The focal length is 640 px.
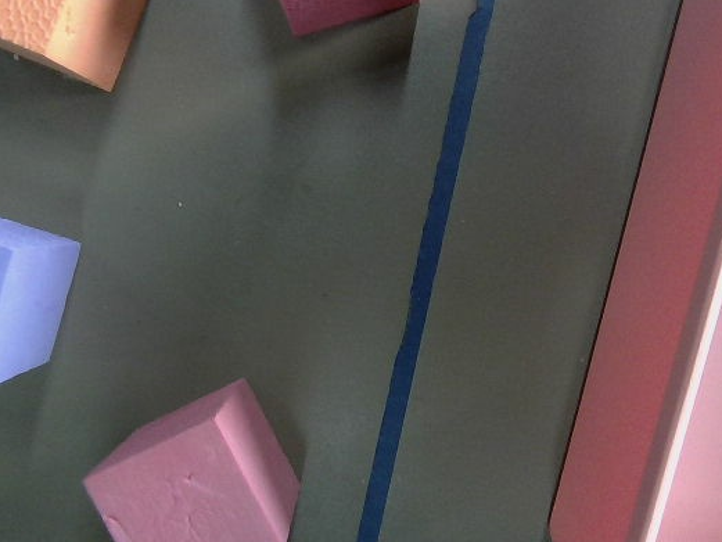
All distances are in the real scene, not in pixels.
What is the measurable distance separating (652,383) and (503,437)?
3.67 inches

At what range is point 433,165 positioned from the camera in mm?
295

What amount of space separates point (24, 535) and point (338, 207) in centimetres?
22.2

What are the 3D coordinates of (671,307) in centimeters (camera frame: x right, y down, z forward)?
(10.9, 1.3, 22.5)

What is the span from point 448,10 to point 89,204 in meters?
0.189

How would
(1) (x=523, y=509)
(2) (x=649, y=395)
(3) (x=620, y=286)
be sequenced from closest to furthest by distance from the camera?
(2) (x=649, y=395), (3) (x=620, y=286), (1) (x=523, y=509)

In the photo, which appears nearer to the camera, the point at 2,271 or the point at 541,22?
the point at 2,271

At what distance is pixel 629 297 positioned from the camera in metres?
0.269

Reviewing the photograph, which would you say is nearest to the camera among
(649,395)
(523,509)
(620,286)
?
(649,395)

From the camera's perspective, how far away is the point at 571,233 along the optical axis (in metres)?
0.296

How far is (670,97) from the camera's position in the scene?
27.6cm

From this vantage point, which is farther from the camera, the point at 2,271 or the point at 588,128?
the point at 588,128

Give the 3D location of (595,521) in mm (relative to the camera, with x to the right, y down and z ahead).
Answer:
(91, 97, 251)

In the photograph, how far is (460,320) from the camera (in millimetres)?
300

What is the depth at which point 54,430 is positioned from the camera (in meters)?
0.308

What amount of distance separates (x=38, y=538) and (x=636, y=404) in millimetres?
282

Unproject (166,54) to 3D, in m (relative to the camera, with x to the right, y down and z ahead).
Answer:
(-0.090, -0.100, 0.294)

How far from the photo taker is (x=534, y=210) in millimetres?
296

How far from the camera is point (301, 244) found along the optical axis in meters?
0.299

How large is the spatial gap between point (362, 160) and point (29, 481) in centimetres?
22.3

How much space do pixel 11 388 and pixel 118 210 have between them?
10.1cm

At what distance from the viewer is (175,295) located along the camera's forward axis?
0.302 metres
